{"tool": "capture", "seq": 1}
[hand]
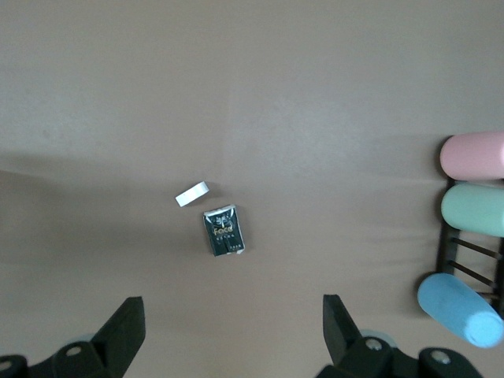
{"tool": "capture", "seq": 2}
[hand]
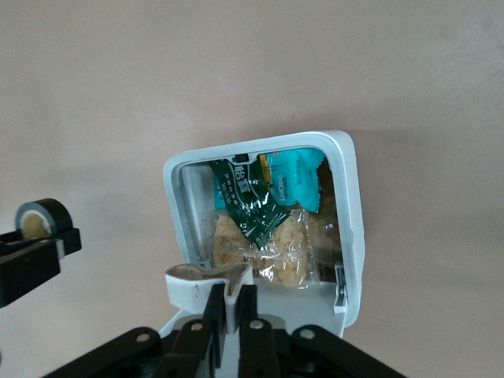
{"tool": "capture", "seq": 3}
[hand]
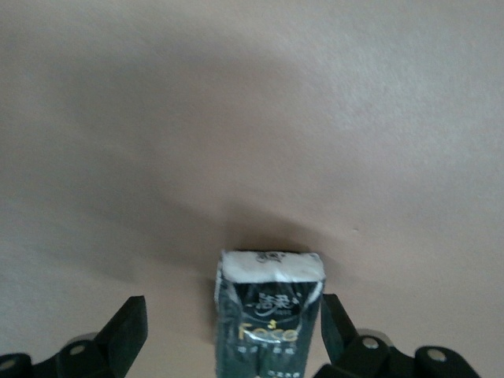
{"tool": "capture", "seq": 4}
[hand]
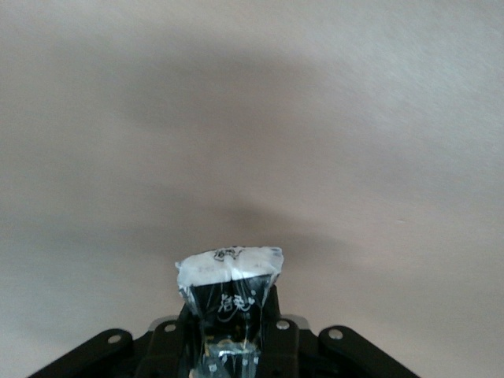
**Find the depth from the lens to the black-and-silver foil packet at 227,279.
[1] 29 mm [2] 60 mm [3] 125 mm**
[3]

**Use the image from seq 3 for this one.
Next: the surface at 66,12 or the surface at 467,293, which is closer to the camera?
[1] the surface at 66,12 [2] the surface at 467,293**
[1]

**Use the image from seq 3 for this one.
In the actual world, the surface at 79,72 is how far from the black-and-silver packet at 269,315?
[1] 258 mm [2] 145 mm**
[2]

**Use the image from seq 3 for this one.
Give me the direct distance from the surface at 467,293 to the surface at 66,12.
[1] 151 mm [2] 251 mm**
[2]

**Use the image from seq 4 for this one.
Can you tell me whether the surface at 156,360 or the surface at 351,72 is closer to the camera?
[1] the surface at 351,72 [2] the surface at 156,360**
[2]

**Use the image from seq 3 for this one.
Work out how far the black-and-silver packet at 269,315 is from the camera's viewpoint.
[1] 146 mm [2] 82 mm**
[1]

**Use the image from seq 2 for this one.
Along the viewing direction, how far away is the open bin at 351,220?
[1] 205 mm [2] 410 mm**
[1]

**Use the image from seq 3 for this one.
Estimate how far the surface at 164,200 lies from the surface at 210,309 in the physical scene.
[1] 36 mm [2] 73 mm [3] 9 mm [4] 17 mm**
[2]

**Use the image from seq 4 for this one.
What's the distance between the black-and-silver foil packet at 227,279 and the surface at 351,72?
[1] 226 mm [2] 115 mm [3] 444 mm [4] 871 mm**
[2]

